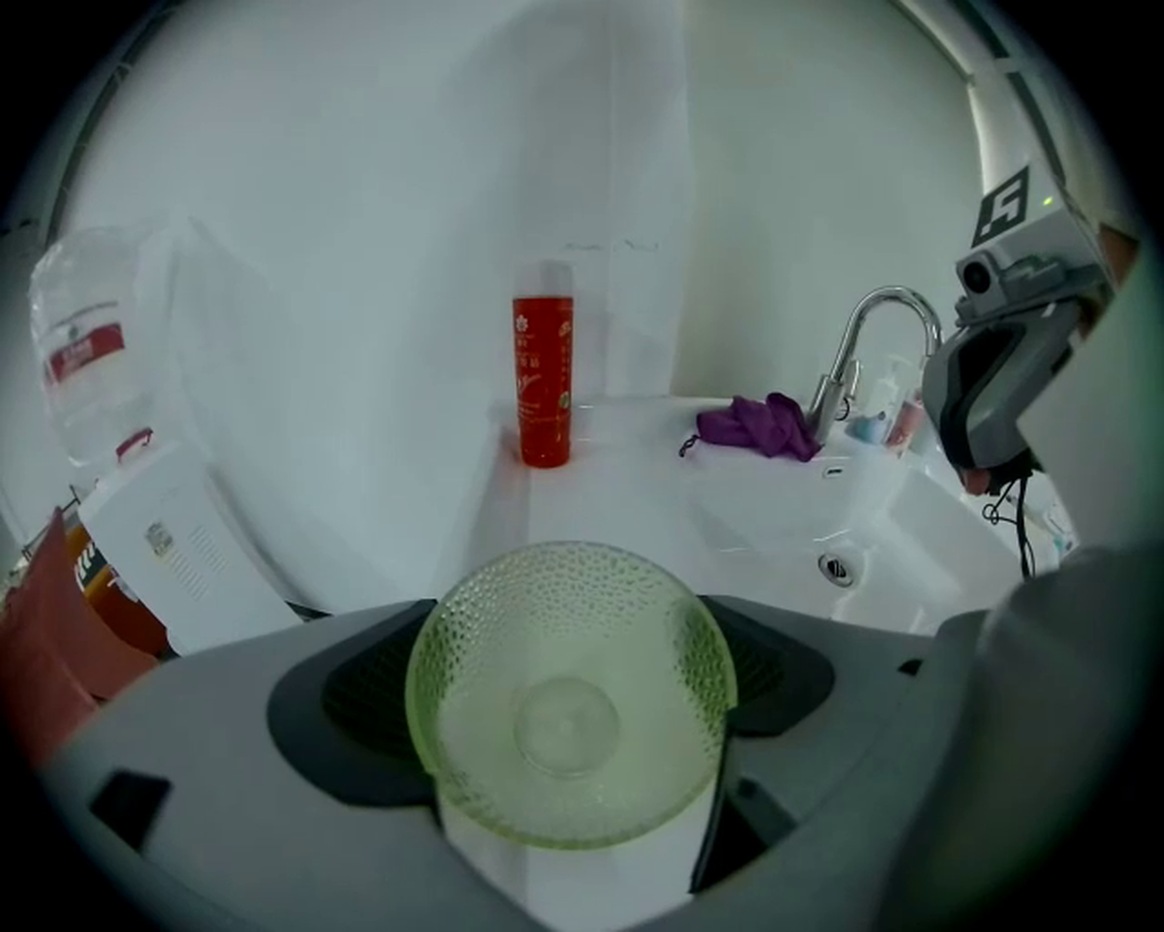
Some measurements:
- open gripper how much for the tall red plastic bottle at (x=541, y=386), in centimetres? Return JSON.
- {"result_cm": 5.3}
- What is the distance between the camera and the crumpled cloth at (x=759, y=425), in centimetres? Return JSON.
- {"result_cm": 33.3}
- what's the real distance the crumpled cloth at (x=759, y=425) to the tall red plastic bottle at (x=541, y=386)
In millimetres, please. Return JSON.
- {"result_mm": 292}
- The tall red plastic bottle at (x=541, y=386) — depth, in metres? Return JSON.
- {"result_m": 0.262}
